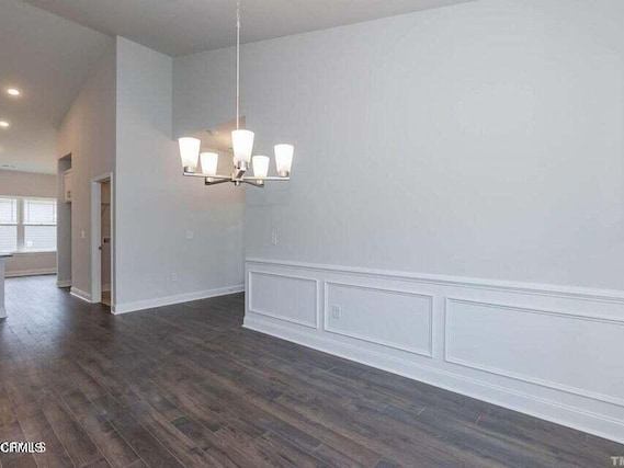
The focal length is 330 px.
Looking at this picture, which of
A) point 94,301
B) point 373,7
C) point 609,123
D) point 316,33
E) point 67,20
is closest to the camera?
point 609,123

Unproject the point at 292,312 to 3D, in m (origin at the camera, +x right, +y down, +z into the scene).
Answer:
(-0.23, 0.90, 3.72)

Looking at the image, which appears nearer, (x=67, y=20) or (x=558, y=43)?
(x=558, y=43)

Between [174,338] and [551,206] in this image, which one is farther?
[174,338]

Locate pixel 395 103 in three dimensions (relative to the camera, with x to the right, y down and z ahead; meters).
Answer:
(0.73, -1.15, 2.93)

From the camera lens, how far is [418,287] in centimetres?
284

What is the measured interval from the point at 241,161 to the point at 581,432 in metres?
2.84

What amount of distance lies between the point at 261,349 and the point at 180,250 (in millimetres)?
2702

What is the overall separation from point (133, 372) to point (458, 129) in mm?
3407

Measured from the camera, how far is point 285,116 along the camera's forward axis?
3723 millimetres

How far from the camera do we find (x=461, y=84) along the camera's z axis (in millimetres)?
2603

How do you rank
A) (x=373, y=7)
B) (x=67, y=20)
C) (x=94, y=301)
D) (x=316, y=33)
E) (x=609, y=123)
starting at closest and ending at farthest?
(x=609, y=123), (x=373, y=7), (x=316, y=33), (x=67, y=20), (x=94, y=301)

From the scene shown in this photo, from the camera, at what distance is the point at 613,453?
78.0 inches

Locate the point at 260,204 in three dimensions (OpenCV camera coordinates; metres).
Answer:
(-0.63, -0.36, 3.99)

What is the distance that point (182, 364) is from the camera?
3.02 meters

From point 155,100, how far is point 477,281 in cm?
510

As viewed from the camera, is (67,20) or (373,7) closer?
(373,7)

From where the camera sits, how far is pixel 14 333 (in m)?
3.77

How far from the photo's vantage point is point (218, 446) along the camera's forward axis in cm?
191

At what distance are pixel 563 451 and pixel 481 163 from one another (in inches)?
74.2

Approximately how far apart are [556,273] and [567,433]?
101cm

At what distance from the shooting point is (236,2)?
10.5 ft

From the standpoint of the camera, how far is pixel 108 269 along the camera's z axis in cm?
565
